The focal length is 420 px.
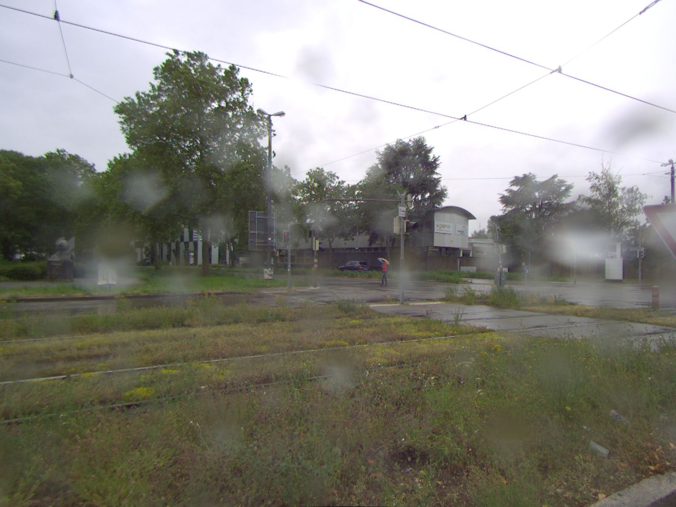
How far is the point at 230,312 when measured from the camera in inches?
397

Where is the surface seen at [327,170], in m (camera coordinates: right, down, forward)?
(-1.41, -10.97, 57.80)

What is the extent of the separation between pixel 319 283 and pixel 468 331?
1928 cm

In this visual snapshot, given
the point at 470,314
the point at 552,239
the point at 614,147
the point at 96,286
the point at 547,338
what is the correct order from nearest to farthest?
the point at 614,147 < the point at 547,338 < the point at 470,314 < the point at 96,286 < the point at 552,239

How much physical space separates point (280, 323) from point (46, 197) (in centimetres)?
4727

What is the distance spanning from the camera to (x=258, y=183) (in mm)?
32911

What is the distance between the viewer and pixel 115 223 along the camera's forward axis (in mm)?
39561

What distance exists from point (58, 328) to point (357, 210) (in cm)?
4375

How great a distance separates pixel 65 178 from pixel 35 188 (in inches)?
892

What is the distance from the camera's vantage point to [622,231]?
4.62 m

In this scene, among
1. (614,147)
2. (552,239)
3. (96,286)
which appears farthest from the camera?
(552,239)

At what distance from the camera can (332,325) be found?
349 inches

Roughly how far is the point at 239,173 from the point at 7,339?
25762mm

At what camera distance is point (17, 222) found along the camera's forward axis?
45.6 m

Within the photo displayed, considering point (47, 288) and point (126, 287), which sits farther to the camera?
point (126, 287)

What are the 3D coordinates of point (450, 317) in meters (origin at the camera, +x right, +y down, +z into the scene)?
(2.63, 1.44, 9.63)

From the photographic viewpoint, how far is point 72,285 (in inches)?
683

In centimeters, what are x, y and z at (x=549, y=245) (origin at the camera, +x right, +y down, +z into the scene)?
(3500, -132, 6771)

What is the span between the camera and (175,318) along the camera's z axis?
30.7 ft

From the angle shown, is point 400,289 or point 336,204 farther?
point 336,204

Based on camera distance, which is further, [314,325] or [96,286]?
[96,286]

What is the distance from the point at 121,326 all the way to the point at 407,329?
5.98 metres

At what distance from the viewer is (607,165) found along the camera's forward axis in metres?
4.61
